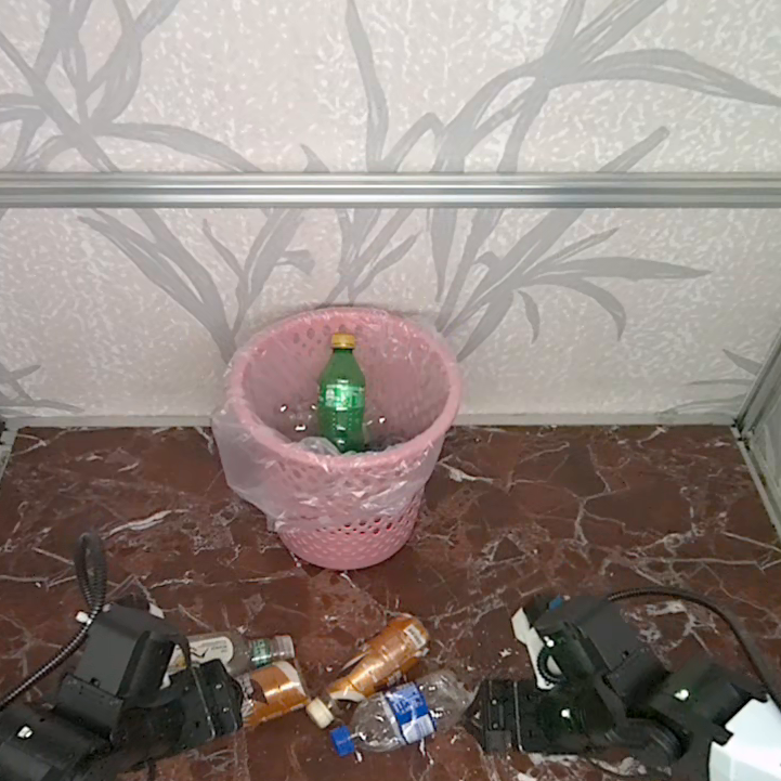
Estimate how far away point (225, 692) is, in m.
0.71
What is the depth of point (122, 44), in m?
0.87
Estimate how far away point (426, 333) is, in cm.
98.7
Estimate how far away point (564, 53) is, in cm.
87.7
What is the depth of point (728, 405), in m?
1.28
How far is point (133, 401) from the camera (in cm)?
126.2
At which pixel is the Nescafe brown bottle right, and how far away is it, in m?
(391, 655), 0.930 m
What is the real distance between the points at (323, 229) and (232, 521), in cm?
41.4
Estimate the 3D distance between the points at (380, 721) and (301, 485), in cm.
28.3
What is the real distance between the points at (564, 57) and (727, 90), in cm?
19.4
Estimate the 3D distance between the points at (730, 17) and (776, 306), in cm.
42.0
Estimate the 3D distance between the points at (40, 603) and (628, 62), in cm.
95.7
